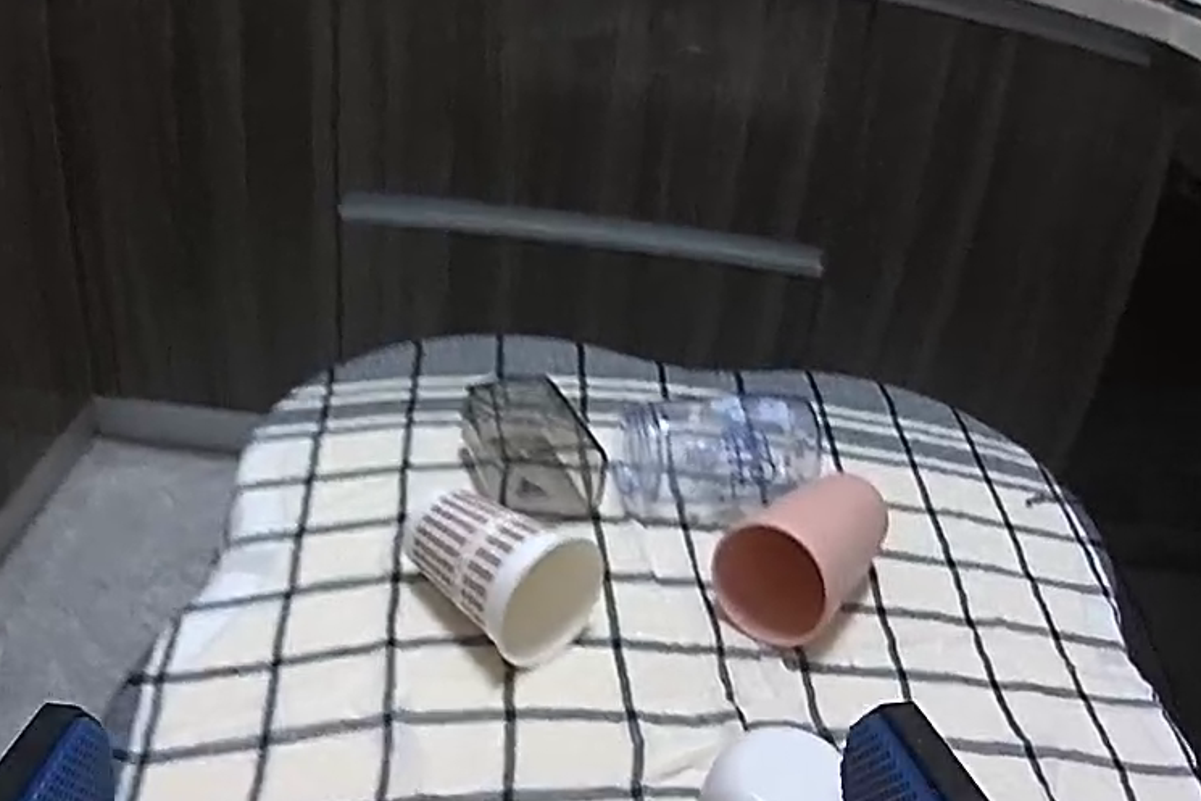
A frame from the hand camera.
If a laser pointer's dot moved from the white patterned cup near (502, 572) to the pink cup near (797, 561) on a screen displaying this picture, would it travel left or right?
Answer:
right
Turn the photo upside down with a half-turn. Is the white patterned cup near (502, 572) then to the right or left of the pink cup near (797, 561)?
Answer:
right
